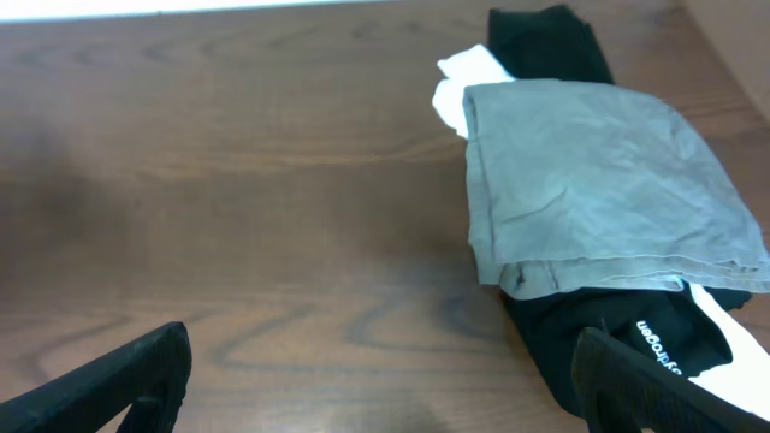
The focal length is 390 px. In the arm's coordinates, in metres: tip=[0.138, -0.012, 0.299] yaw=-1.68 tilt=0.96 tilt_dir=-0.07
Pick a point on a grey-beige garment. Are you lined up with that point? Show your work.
Grey-beige garment: at (608, 208)
Where the gripper would land if lowered straight down: (396, 419)
Gap right in the picture ≈ 0.210 m
Gap up in the picture ≈ 0.181 m
Picture right, in the arm's axes = (cos(yaw), sin(yaw)) = (cos(-1.68), sin(-1.68)) = (-0.109, -0.994)
Picture up, in the arm's axes = (-sin(yaw), cos(yaw)) = (0.994, -0.109)
Move = gap right × picture right + gap up × picture up = 0.210 × (-0.109, -0.994) + 0.181 × (0.994, -0.109) = (0.157, -0.228) m
Goal = tip + move = (0.138, -0.012) + (0.157, -0.228) = (0.295, -0.240) m
Length of the move = √(0.157² + (-0.228)²) = 0.277 m
Lined up (within 0.02 m)? 0.277 ≥ 0.02, so no
